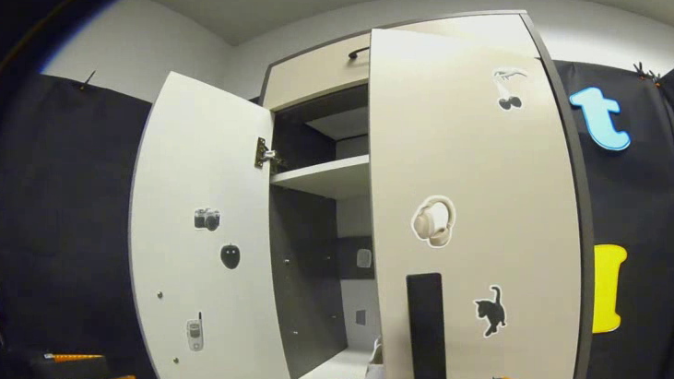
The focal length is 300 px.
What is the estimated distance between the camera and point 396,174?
29.9 centimetres

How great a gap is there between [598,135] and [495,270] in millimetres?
818

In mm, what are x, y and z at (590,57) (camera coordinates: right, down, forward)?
(891, -689, 741)

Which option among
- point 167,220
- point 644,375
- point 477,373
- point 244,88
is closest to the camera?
point 477,373

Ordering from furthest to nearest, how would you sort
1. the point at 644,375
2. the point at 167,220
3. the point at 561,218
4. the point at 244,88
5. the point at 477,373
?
the point at 244,88
the point at 644,375
the point at 167,220
the point at 561,218
the point at 477,373

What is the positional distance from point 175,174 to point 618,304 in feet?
3.697

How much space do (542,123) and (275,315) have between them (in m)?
0.534

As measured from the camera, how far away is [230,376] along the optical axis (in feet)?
1.087

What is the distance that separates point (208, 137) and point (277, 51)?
1.208 m

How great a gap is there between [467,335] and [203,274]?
13.53 inches

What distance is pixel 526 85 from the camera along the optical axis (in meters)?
0.327

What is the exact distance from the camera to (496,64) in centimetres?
33.8

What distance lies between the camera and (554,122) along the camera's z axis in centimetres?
30.7

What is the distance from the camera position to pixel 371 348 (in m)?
0.651

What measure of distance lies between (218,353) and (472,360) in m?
0.339

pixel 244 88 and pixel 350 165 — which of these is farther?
pixel 244 88

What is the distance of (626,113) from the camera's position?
62.9 centimetres

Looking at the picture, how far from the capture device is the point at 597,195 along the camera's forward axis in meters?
0.632

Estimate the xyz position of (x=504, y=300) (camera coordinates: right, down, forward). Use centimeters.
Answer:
(17.8, 13.2, 25.8)

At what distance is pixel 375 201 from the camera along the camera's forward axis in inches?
11.49

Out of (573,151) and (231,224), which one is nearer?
(573,151)

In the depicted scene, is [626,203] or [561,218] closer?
[561,218]

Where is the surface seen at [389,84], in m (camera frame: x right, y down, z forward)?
(0.053, -0.143, 0.328)
